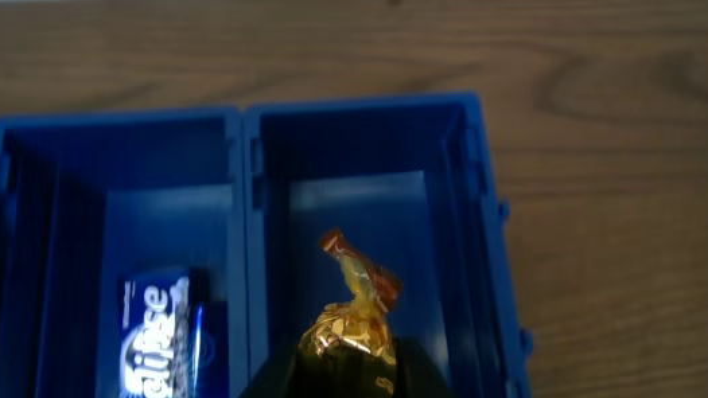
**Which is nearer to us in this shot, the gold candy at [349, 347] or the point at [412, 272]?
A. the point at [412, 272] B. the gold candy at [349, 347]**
B

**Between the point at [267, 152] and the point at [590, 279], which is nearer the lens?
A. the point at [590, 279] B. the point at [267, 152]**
B

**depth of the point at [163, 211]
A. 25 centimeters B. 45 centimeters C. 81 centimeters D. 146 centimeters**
A

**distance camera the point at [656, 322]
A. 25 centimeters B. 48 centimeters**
A

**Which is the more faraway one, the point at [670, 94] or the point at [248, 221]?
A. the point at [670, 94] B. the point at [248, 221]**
A

